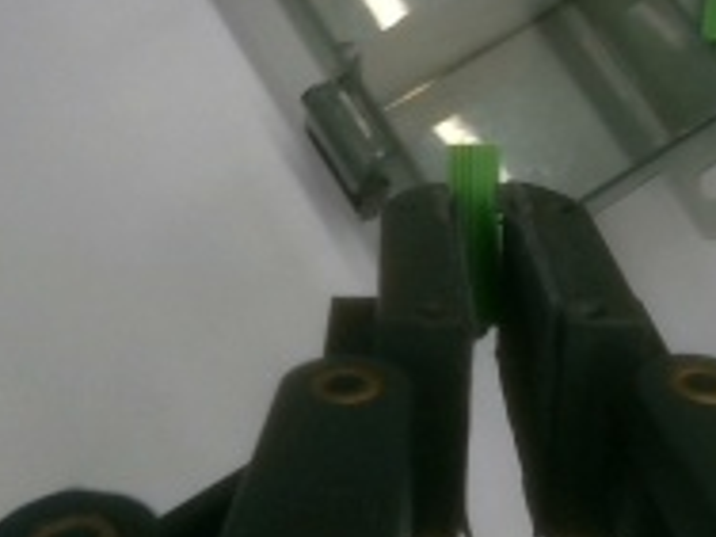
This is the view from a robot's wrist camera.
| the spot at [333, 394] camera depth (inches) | 3 |
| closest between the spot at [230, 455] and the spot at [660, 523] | spot at [660, 523] |
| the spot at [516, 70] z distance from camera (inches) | 8 |
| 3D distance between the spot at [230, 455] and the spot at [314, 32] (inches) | 4 |
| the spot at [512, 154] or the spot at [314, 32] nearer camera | spot at [314, 32] |
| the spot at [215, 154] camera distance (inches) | 8 |
